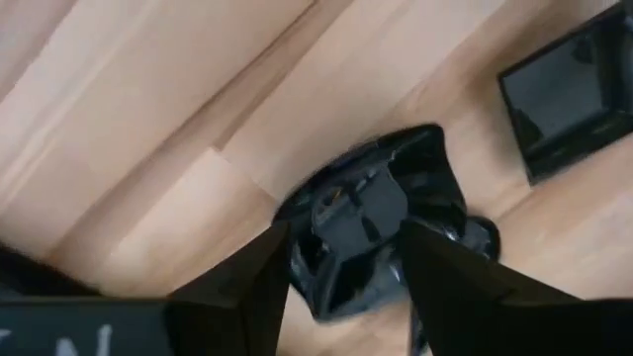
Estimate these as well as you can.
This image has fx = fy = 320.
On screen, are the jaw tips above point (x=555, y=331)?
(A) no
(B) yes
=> (B) yes
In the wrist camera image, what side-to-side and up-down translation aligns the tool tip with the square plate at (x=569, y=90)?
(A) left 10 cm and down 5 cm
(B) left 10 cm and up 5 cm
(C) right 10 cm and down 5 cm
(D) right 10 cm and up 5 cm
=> (D) right 10 cm and up 5 cm
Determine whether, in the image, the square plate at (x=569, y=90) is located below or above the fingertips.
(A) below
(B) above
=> (B) above
